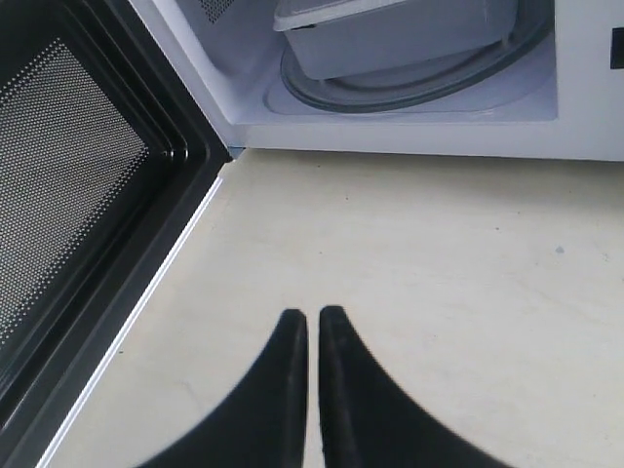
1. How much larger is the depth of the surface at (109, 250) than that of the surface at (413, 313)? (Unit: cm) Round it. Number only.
7
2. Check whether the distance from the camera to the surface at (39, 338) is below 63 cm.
yes
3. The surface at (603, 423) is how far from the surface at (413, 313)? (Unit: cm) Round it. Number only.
11
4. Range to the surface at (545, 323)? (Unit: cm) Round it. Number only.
27
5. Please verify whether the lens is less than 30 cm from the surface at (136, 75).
no
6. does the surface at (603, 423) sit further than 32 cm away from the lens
no
